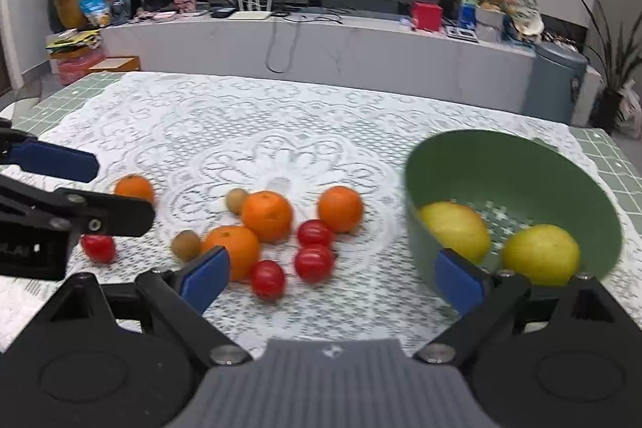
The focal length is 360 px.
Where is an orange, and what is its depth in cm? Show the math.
Location: (266, 211)
Endpoints: (240, 216), (292, 216)
Span in the image = 292 − 240 = 52 px
Physical span ≈ 4.5 cm
Depth = focal length × physical span ÷ span in the image = 360 × 4.5 ÷ 52 = 31.2 cm
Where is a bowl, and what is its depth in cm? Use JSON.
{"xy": [519, 183], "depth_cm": 32.8}
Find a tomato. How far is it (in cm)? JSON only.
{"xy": [268, 277], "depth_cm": 25.1}
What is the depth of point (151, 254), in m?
0.285
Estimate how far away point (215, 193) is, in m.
0.361
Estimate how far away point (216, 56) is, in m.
1.715
